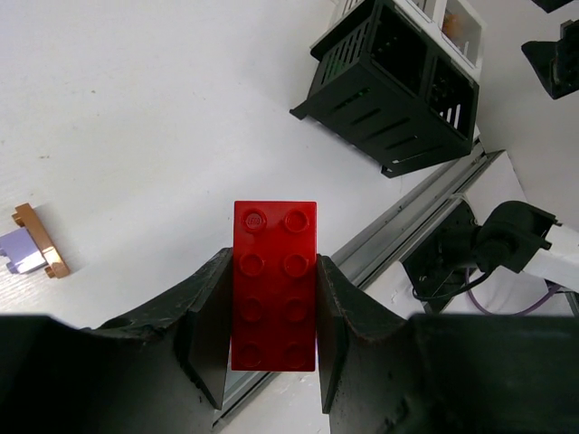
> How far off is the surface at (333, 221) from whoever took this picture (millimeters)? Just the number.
467
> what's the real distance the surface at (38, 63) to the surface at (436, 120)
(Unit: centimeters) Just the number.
39.7
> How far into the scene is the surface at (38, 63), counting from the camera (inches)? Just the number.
12.3
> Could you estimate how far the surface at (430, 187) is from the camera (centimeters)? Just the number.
61.4
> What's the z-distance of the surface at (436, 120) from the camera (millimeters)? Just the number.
395
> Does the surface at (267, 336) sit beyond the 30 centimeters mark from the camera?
Nope
